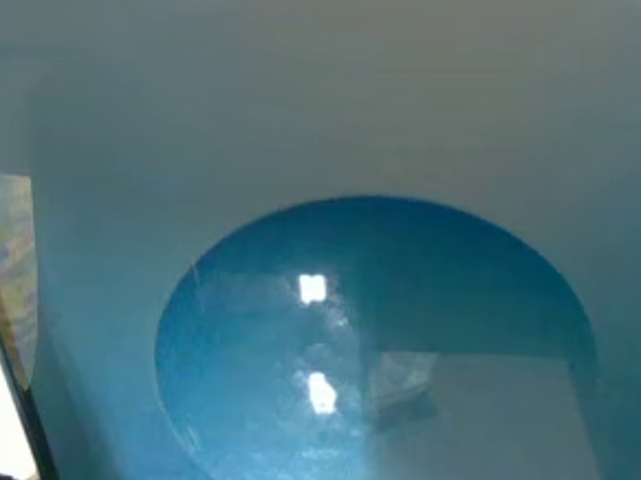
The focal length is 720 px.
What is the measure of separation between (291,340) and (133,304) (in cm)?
1.6

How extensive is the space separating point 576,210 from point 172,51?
1.41 inches

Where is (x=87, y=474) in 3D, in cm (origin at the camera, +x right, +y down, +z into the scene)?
(-2.6, 2.7, 8.2)

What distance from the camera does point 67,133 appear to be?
2.48 inches

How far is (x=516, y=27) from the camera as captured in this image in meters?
0.055

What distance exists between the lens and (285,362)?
7.2cm

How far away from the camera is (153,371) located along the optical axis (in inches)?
2.91

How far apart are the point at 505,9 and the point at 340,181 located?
19 mm

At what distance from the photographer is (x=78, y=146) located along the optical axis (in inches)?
2.49

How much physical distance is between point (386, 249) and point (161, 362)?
1.03 inches

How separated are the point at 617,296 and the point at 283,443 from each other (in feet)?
0.124

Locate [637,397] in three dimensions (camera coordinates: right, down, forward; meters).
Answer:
(0.032, 0.016, 0.069)

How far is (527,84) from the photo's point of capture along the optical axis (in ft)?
0.186

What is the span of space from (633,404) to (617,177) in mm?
25

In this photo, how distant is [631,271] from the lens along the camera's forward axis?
0.062 metres

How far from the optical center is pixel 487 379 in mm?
70

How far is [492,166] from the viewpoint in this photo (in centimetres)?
6.0

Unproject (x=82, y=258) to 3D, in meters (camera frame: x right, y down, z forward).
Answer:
(-0.022, 0.002, 0.068)
